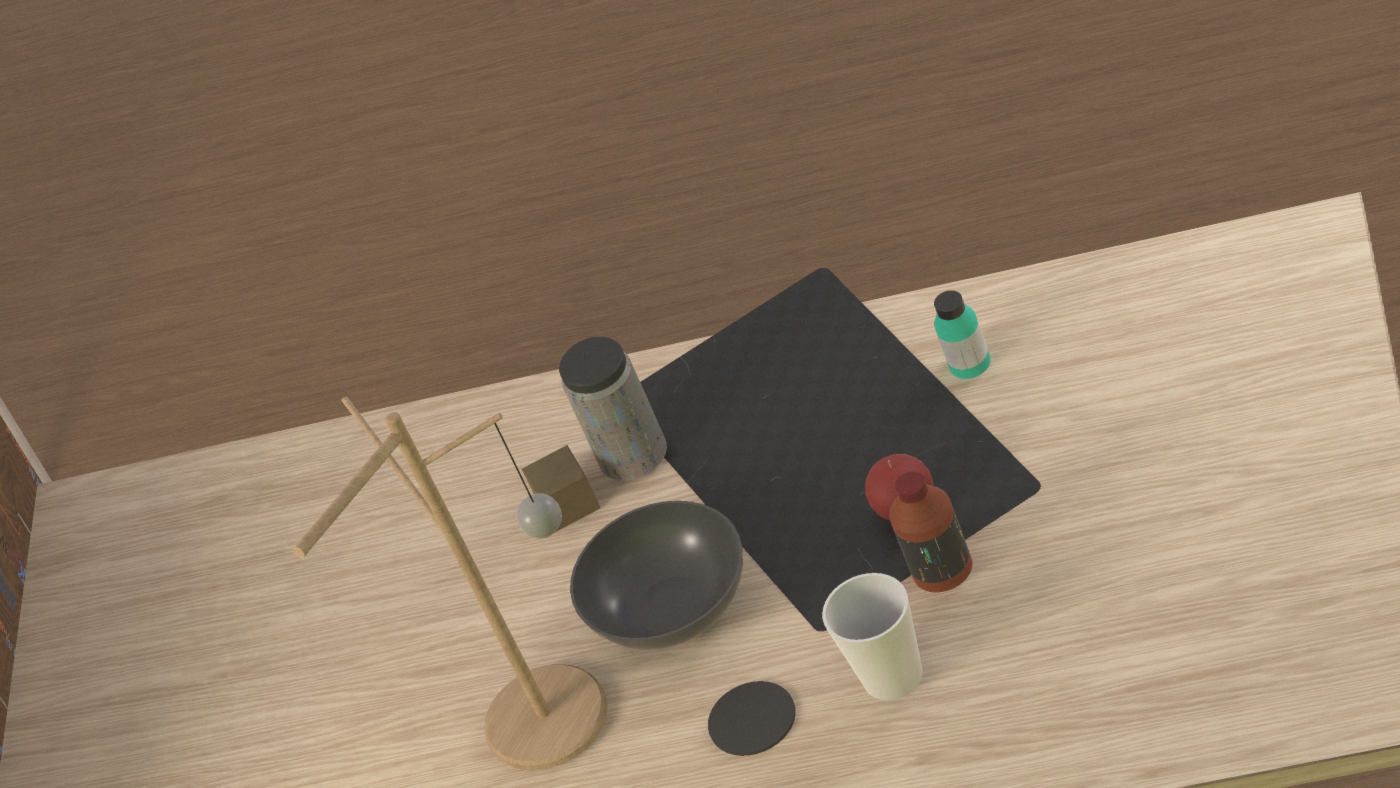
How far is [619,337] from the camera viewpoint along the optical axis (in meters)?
5.281

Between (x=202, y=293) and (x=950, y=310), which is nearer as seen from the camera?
(x=950, y=310)

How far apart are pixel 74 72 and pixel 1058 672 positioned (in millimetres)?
2647

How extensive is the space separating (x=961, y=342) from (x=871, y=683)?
42.4 centimetres

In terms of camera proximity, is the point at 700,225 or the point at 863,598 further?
the point at 700,225

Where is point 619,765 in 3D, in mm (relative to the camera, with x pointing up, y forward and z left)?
(-365, 3913, 79)

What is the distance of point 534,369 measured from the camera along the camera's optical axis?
5287mm

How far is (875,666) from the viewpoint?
382.1cm

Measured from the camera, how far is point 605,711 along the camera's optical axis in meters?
3.956

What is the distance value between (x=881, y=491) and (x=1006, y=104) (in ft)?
4.885

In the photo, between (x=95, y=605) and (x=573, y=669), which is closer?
(x=573, y=669)

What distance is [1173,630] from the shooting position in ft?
12.553

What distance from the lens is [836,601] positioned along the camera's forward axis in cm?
384.3

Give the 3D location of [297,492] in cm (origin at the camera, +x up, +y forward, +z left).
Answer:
(-10.6, 430.6, 43.5)

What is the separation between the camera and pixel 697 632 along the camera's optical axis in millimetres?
3948

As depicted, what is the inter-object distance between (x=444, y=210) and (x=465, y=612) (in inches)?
60.10

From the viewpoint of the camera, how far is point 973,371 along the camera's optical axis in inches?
162.33
